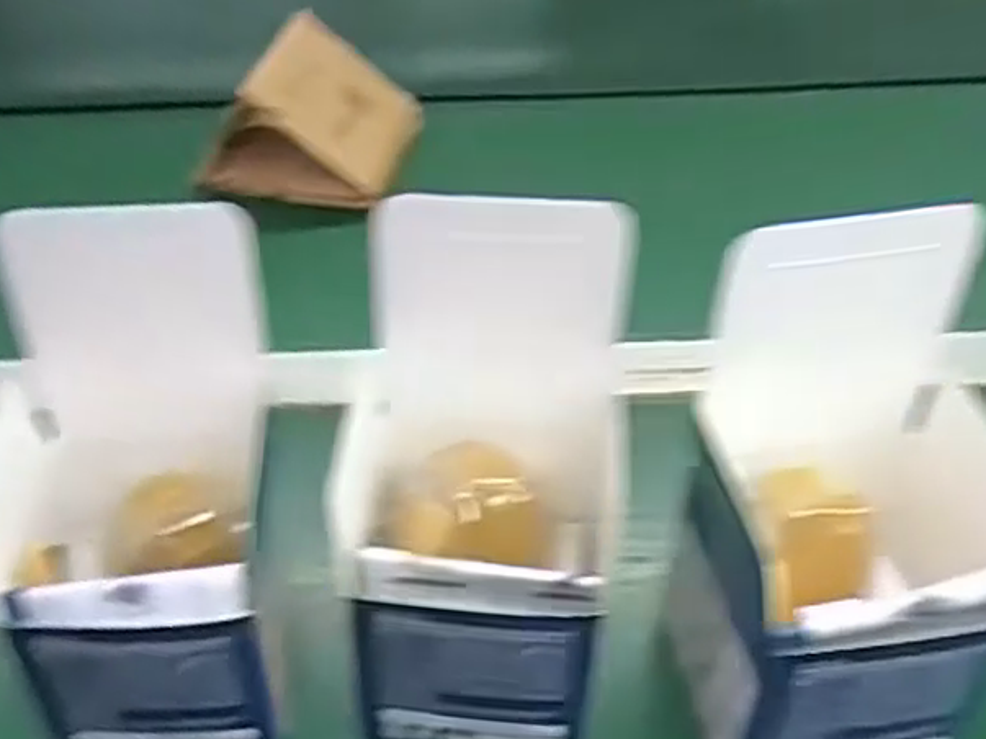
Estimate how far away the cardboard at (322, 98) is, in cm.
66.1
